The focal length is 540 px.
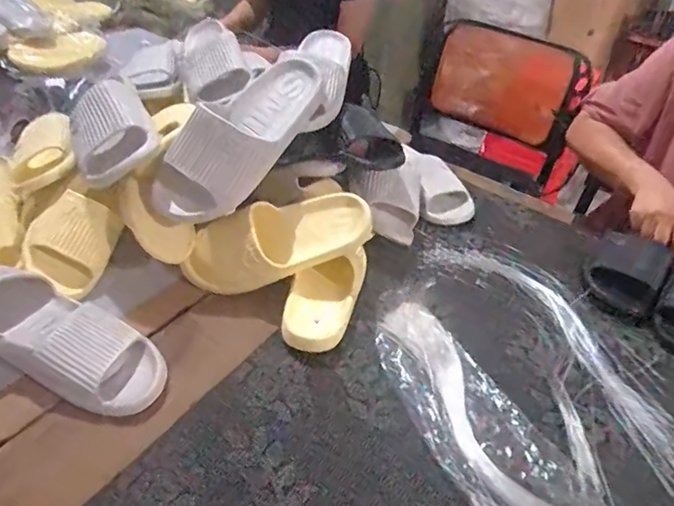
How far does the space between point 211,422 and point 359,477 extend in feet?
0.563

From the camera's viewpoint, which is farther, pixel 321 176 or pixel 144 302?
pixel 321 176

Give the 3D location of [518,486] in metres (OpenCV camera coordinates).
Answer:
(0.190, 0.244, 0.580)

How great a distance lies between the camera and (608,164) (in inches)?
37.28

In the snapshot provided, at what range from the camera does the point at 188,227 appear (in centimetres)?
73.5

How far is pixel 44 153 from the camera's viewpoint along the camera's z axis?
756 millimetres

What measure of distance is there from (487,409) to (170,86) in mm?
670

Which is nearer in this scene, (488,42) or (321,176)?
(321,176)

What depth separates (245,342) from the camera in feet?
2.264

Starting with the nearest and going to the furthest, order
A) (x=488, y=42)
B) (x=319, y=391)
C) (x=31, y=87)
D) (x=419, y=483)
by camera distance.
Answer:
(x=419, y=483) → (x=319, y=391) → (x=31, y=87) → (x=488, y=42)

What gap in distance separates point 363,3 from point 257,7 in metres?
0.338

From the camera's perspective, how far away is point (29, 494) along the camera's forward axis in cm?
53.0

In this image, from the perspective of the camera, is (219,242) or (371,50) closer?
(219,242)

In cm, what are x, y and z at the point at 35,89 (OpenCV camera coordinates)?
(-55.9, -30.4, 98.1)

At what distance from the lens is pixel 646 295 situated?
0.826m

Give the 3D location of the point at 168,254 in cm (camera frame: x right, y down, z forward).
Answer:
(-22.9, 0.1, 73.0)

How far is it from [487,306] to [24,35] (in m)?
1.062

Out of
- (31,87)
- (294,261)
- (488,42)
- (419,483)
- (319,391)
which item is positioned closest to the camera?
(419,483)

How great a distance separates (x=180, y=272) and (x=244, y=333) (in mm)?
128

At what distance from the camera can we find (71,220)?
27.78 inches

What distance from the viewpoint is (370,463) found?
58.9 cm

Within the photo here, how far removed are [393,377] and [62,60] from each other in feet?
3.513

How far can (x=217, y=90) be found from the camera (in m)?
0.819
